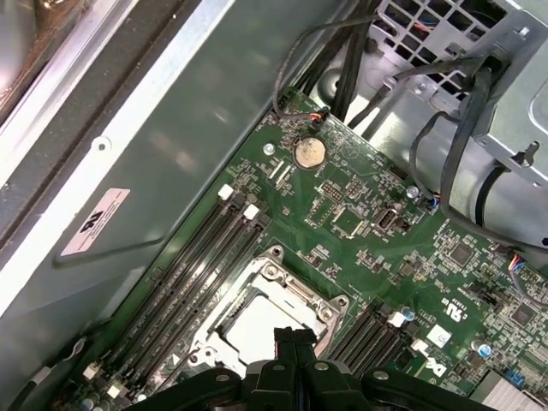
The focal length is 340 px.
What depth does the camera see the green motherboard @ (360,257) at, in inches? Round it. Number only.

9

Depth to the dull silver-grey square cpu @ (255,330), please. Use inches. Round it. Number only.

9

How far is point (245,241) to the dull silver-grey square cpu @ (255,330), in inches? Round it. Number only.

2

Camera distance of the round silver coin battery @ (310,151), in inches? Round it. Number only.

9

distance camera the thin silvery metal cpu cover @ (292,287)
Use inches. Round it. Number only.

9

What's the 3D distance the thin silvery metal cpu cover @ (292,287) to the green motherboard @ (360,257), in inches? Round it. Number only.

2

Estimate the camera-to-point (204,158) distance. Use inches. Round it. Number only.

7

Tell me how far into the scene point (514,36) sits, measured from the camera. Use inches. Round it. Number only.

6

